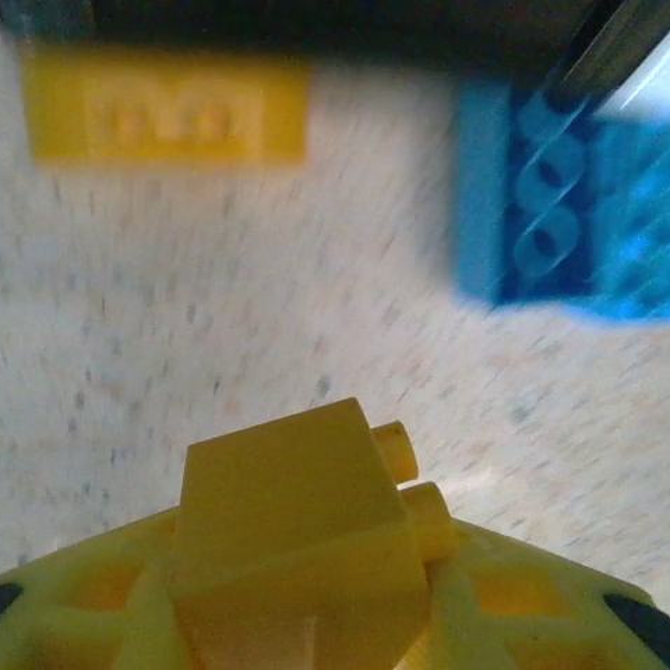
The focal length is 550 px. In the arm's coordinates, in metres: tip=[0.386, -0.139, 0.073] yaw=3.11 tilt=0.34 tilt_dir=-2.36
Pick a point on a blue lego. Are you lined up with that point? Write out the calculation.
Blue lego: at (586, 210)
Spot straight below the gripper: (310, 533)
Offset right in the picture ≈ 0.077 m
Offset up in the picture ≈ 0.054 m
Picture right, in the arm's axes = (cos(yaw), sin(yaw)) = (cos(3.11), sin(3.11)) = (-1.000, 0.032)
Picture up, in the arm's axes = (-sin(yaw), cos(yaw)) = (-0.032, -1.000)
Move = offset right · picture right + offset up · picture up = 0.077 · (-1.000, 0.032) + 0.054 · (-0.032, -1.000) = (-0.079, -0.052) m
New position = tip + move = (0.386, -0.139) + (-0.079, -0.052) = (0.307, -0.191) m
Length of the move = √((-0.079)² + (-0.052)²) = 0.095 m
Lined up (within 0.02 m)? 0.095 ≥ 0.02, so no
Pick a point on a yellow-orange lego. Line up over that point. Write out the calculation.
Yellow-orange lego: at (109, 105)
Spot straight below the gripper: (310, 533)
Offset right in the picture ≈ -0.031 m
Offset up in the picture ≈ 0.075 m
Picture right, in the arm's axes = (cos(yaw), sin(yaw)) = (cos(3.11), sin(3.11)) = (-1.000, 0.032)
Picture up, in the arm's axes = (-sin(yaw), cos(yaw)) = (-0.032, -1.000)
Move = offset right · picture right + offset up · picture up = -0.031 · (-1.000, 0.032) + 0.075 · (-0.032, -1.000) = (0.029, -0.076) m
New position = tip + move = (0.386, -0.139) + (0.029, -0.076) = (0.415, -0.215) m
Length of the move = √(0.029² + (-0.076)²) = 0.081 m
Lined up to begin with (within 0.02 m)? 0.081 ≥ 0.02, so no
